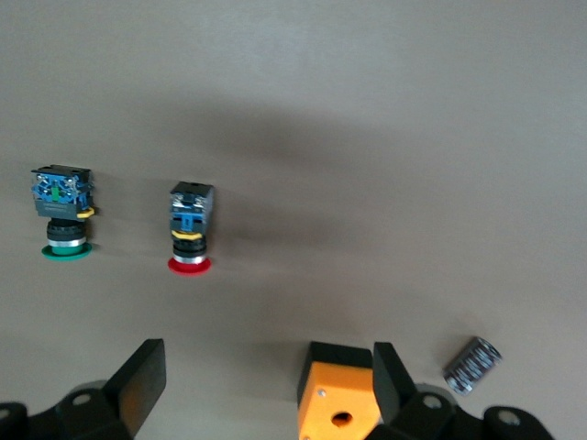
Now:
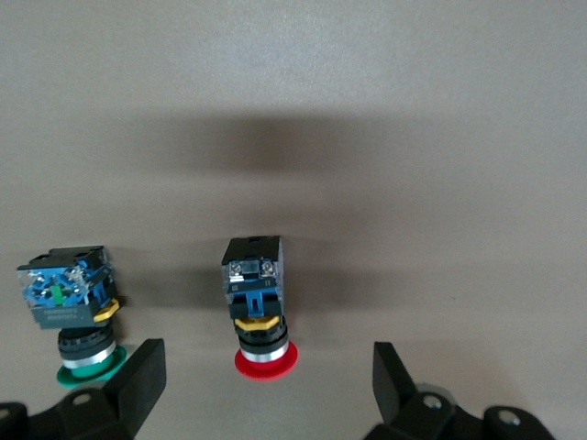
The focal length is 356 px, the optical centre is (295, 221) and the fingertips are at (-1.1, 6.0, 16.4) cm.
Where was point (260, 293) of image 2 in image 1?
[191, 216]
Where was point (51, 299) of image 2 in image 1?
[50, 196]
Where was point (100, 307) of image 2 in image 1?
[82, 209]
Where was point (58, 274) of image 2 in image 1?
[59, 180]
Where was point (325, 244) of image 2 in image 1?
[246, 198]
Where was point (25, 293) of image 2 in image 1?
[32, 189]
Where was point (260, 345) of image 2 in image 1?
[185, 251]
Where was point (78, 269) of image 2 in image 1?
[73, 180]
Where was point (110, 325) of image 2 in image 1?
[85, 225]
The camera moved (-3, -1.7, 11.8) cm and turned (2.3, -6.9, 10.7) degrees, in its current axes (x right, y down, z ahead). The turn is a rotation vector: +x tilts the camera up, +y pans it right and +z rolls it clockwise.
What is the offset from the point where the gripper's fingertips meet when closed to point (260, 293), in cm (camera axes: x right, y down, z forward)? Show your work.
In image 1: (191, 216)
Lens distortion: small
Corrected for the turn = (191, 216) rotated by (-2.3, 6.9, -10.7) degrees = (238, 245)
Disparity in y = 245 - 293 = -48 px
Pixels from centre = 245 - 221 = 24 px
Depth = (focal length * move down - pixels from centre * move ahead) / disparity = (356 * (-1.7) - 24 * 11.8) / (-48) = (-605.2 - 283.2) / (-48) = -888.4 / (-48) = 18.5 cm
Right of the camera = (x - centre x) * depth / focal length = (260 - 295) * 18.5 / 356 = -1.8 cm
Down from the camera = (y - centre y) * depth / focal length = (293 - 221) * 18.5 / 356 = 3.7 cm
From the fingertips = (right, down, depth) - fingertips = (-1.8, 3.7, 18.5) - (-1.1, 6.0, 16.4) = (-0.7, -2.3, 2.1) cm
Between the fingers? no
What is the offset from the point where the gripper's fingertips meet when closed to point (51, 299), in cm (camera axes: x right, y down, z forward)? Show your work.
In image 1: (50, 196)
Lens distortion: small
Corrected for the turn = (50, 196) rotated by (-2.3, 6.9, -10.7) degrees = (109, 250)
Disparity in x = 109 - 51 = 58 px
Pixels from centre = 109 - 295 = -186 px
Depth = (focal length * move right - pixels from centre * move ahead) / disparity = (356 * (-3) - (-186) * 11.8) / 58 = (-1068 - (-2194.8)) / 58 = 1126.8 / 58 = 19.4 cm
Right of the camera ~ -13.5 cm
Down from the camera ~ 4.3 cm
From the fingertips = (right, down, depth) - fingertips = (-13.5, 4.3, 19.4) - (-1.1, 6.0, 16.4) = (-12.4, -1.7, 3.0) cm
Between the fingers? no
